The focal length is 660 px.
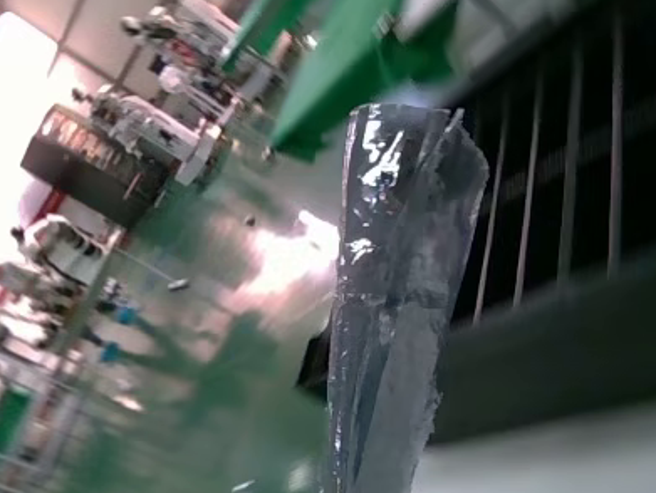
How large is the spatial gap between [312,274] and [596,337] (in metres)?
2.765

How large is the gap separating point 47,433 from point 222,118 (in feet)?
10.953

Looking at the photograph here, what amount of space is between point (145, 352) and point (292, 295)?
2220 mm

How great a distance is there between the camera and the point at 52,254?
14.802ft

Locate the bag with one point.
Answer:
(390, 324)

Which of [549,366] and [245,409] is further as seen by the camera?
[245,409]

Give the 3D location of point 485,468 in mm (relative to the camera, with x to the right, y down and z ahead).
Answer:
(143, 201, 585)

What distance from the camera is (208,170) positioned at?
20.780 feet

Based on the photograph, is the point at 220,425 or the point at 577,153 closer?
the point at 577,153

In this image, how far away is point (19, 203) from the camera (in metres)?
7.193

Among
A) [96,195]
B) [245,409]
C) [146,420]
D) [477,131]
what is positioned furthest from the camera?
[96,195]

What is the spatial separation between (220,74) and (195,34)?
452 millimetres

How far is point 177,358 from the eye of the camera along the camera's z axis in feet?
14.103

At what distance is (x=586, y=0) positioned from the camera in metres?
0.585

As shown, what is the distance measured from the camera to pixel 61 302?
14.805 ft

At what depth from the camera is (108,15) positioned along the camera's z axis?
697.9 centimetres

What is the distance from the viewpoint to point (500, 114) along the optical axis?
65.2 cm

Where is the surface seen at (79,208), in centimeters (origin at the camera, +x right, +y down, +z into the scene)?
(-277.9, -42.0, 734.9)
